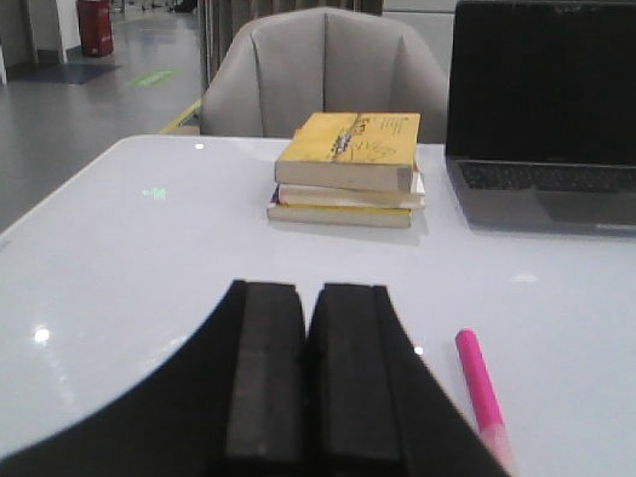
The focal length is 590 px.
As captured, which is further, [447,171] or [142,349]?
[447,171]

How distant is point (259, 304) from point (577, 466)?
0.307 meters

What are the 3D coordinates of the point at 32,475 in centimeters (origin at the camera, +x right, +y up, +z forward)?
(-2.9, -2.4, 6.2)

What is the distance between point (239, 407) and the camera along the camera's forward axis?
8.0cm

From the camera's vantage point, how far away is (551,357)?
0.432m

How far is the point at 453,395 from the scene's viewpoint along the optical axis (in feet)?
1.296

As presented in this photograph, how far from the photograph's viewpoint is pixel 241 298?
0.109 m

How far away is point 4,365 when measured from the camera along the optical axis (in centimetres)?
41.4

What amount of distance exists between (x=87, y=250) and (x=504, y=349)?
0.382 meters

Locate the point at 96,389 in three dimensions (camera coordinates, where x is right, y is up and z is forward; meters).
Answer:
(-0.143, -0.097, 0.393)

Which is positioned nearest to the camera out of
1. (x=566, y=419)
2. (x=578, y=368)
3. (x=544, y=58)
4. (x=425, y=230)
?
(x=566, y=419)

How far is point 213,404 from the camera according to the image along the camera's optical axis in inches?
3.13

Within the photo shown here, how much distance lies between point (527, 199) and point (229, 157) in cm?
39.6

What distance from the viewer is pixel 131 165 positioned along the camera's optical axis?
0.787 m

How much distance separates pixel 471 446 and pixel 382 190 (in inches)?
21.38

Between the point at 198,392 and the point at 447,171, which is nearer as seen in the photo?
the point at 198,392

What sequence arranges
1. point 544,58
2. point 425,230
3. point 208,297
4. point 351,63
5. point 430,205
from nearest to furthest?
point 208,297
point 425,230
point 430,205
point 544,58
point 351,63

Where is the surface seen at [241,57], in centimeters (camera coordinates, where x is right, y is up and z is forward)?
(-14.4, 34.2, 109.9)

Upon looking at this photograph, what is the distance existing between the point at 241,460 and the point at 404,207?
563 mm

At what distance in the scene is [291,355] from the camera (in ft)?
0.309

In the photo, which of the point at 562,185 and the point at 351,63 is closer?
the point at 562,185

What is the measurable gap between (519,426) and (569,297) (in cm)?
17.4

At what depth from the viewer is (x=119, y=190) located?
707 millimetres
